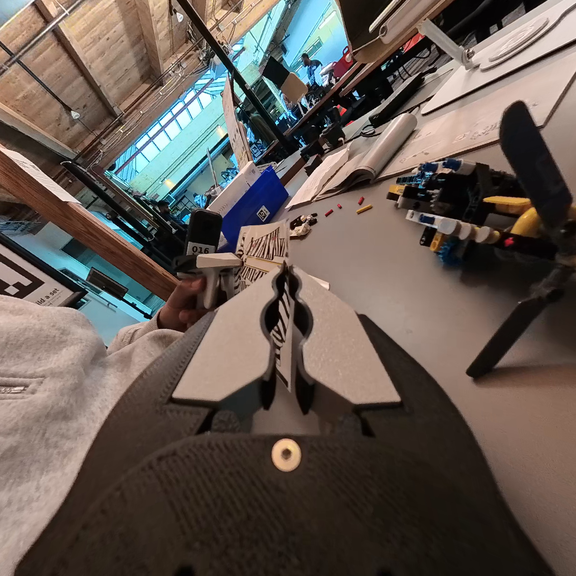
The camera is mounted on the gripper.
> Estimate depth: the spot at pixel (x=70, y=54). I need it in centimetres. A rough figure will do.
334 centimeters from the camera.
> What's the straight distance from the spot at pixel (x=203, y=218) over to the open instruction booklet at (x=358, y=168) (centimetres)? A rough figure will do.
25 centimeters or so.
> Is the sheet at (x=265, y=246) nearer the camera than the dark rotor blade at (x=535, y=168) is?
Nope.
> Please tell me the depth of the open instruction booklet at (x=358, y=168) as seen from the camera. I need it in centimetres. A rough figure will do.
That's 38 centimeters.
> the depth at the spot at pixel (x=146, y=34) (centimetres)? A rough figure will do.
404 centimeters, roughly.
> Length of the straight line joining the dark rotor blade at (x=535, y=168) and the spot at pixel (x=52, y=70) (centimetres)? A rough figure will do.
About 549 centimeters, straight-line.
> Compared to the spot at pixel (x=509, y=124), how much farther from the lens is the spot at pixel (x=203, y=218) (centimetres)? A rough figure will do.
Estimated 27 centimeters.
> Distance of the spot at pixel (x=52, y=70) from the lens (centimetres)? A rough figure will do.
Maybe 332 centimeters.
